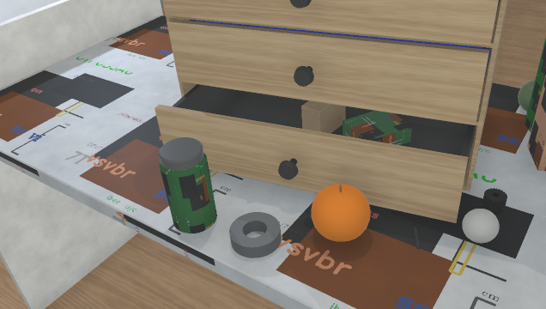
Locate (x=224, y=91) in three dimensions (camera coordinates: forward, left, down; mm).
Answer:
(943, 89, -116)

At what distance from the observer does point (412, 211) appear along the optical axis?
68.1 cm

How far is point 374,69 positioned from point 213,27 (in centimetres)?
23.8

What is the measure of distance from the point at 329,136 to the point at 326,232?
0.126 meters

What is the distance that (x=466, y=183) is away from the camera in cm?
73.0

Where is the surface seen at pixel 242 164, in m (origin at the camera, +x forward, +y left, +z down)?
(0.763, 0.045, 0.015)

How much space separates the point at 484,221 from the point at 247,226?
0.295 metres

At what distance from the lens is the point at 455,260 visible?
2.038 ft

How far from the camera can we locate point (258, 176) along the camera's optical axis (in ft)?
2.502

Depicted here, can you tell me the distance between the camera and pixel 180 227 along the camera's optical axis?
685mm

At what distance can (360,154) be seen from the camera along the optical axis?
0.665 meters

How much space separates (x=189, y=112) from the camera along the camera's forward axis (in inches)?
29.60

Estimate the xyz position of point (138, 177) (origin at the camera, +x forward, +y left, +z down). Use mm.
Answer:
(809, 212, 36)

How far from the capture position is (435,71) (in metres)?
0.636

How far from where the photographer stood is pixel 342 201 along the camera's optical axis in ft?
2.047

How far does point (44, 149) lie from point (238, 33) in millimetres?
422

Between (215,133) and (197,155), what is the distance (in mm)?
124
